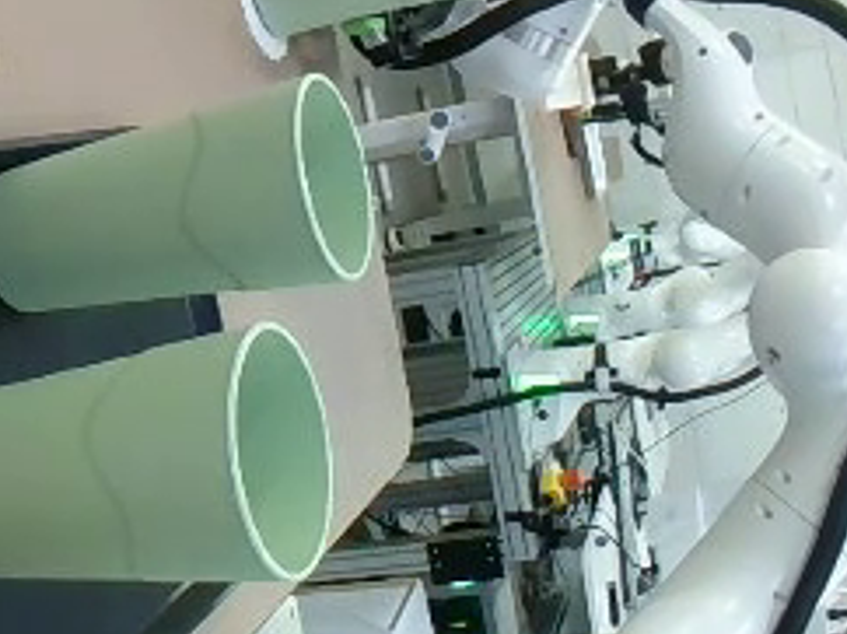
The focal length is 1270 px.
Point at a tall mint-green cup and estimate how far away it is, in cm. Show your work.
Location: (173, 464)
Endpoints: (96, 366), (96, 579)
Size in the image = 579 - 366 = 213 px
Real size ≈ 7.2 cm
Depth = focal length * real size / size in the image = 1270 * 7.2 / 213 = 42.9 cm
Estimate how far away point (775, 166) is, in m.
0.900
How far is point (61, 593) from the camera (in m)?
0.578
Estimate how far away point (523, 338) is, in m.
2.251
